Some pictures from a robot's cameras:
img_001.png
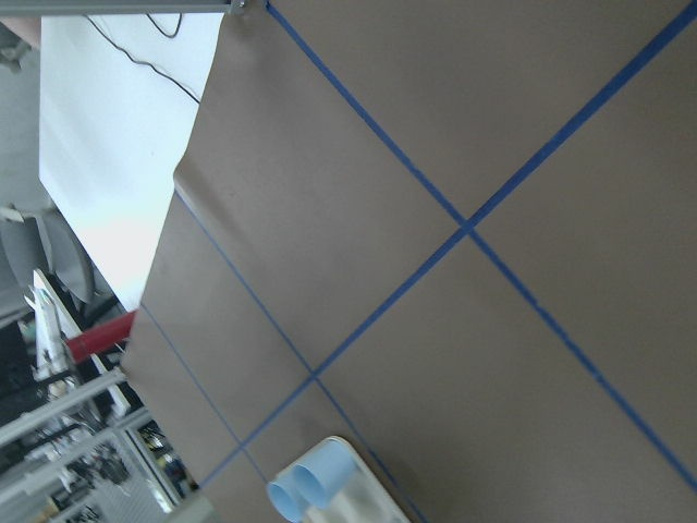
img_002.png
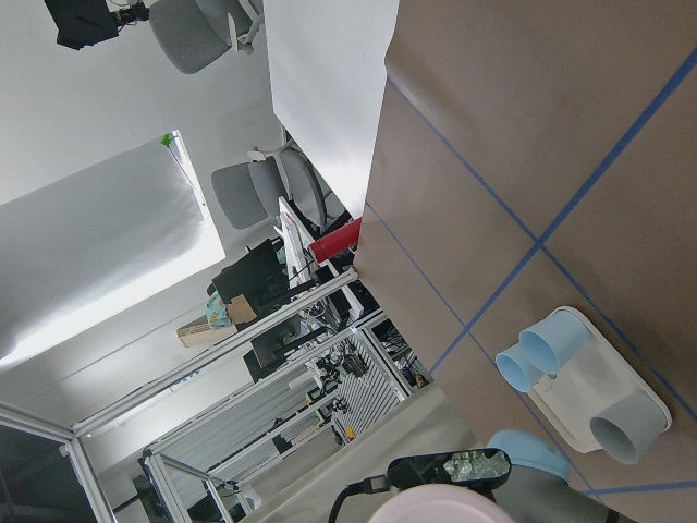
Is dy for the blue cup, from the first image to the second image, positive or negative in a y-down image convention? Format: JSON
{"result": "negative"}
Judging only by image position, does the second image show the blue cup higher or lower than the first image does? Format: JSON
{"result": "higher"}
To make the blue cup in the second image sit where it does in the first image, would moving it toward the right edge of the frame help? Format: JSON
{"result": "no"}
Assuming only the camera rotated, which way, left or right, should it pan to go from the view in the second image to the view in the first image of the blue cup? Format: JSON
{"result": "right"}
